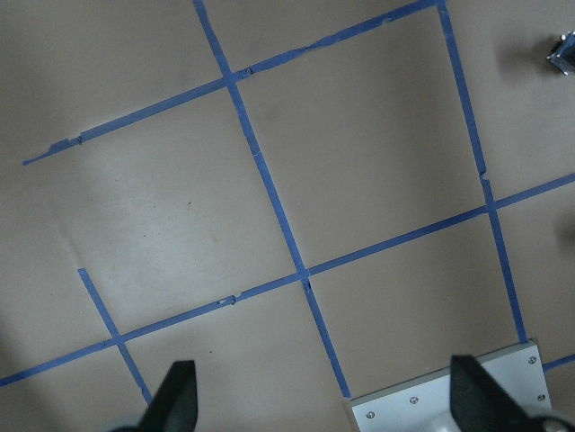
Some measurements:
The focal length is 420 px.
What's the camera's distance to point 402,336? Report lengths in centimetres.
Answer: About 53.6 centimetres.
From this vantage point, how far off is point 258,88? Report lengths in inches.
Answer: About 17.9 inches.
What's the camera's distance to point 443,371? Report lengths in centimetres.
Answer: About 55.0 centimetres.
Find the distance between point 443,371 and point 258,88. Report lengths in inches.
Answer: About 16.8 inches.
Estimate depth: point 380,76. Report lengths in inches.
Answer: About 17.9 inches.
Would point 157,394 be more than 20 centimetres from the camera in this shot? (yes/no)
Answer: No.
